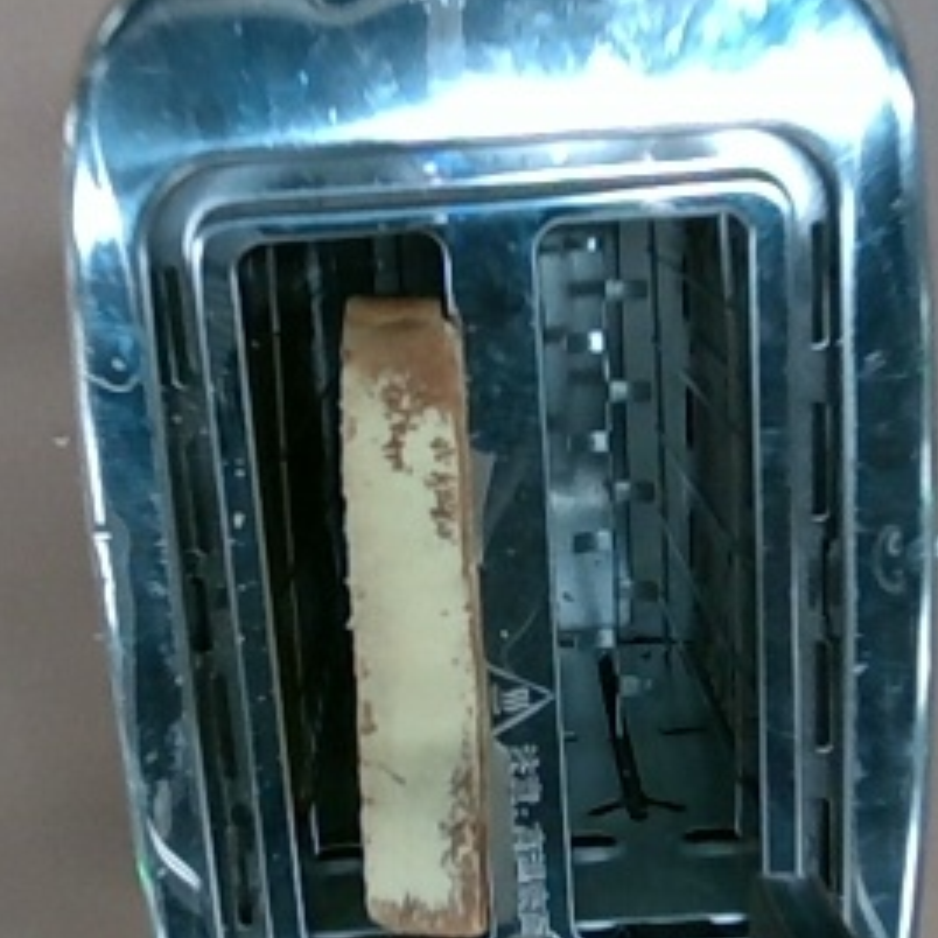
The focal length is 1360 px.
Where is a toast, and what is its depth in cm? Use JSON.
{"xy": [418, 617], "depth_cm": 22.1}
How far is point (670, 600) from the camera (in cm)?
34.4
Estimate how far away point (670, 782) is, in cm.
31.5
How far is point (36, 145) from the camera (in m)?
0.410
